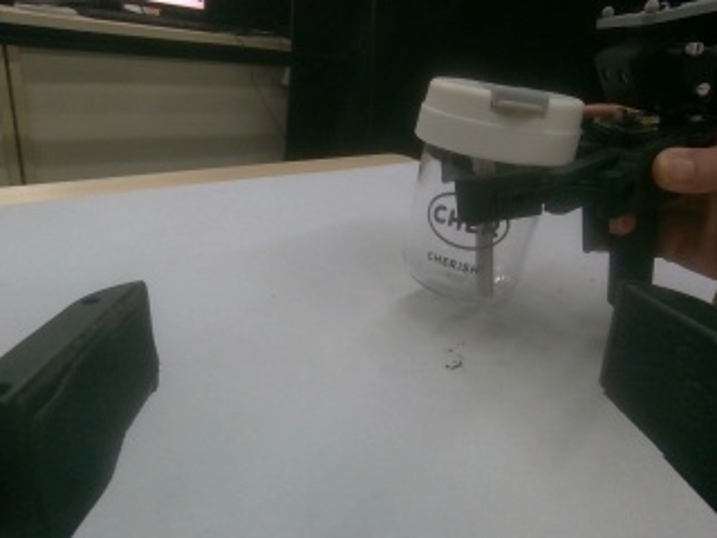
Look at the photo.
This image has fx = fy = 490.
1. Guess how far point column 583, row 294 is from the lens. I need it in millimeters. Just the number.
381
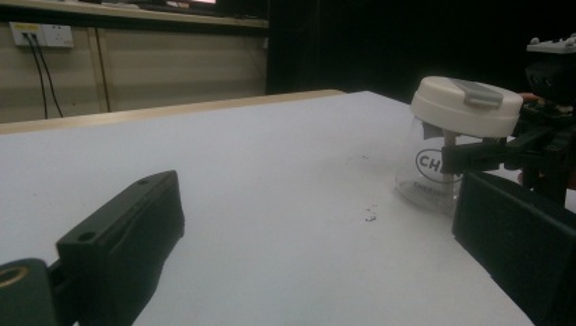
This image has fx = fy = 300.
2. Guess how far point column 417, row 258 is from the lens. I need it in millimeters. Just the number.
224
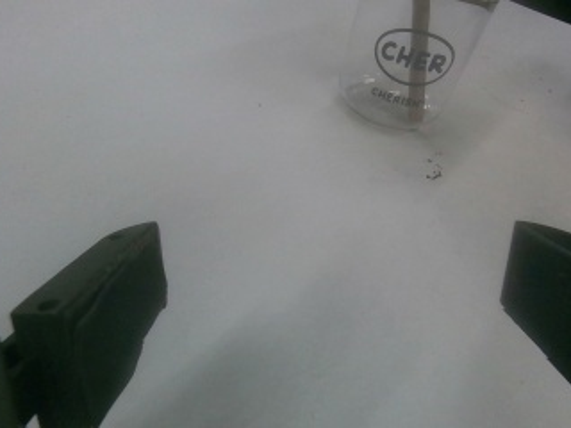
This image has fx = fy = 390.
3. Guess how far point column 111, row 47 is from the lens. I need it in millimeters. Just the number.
270
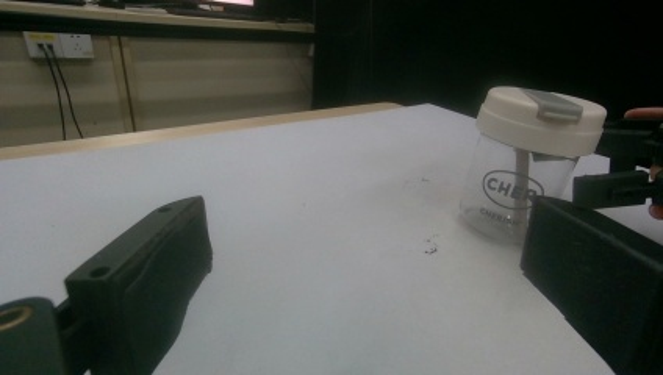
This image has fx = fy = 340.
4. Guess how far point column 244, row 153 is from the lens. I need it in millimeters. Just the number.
387
